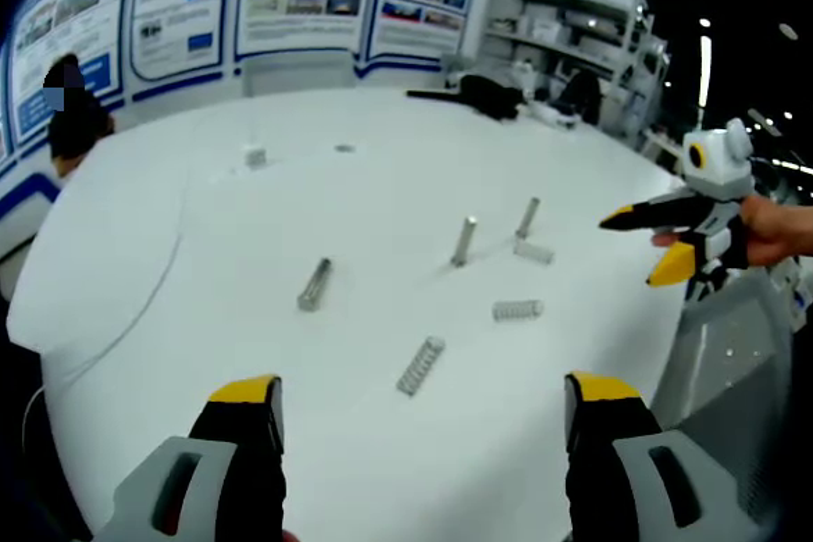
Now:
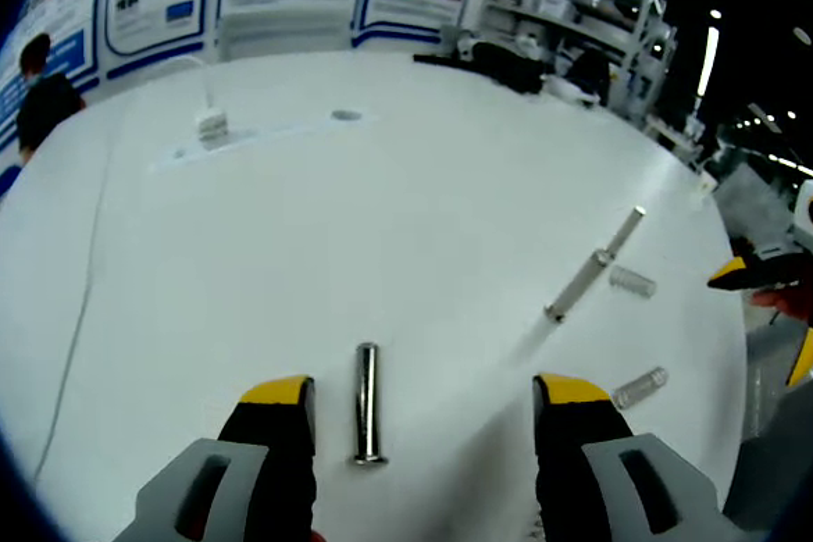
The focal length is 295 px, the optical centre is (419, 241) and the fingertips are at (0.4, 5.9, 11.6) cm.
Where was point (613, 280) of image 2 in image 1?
[518, 251]
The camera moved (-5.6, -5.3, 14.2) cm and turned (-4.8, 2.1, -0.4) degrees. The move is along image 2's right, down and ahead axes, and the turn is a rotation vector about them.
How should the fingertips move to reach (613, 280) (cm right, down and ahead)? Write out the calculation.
In image 1: (518, 251)
Lens distortion: too large to triangulate
Estimated depth ≈ 21.6 cm
Right of the camera ≈ 17.0 cm
Down from the camera ≈ 3.4 cm
From the fingertips = (right, down, depth) − fingertips = (17.0, 3.4, 21.6) − (0.4, 5.9, 11.6) = (16.6, -2.5, 10.0) cm
Between the fingers? no
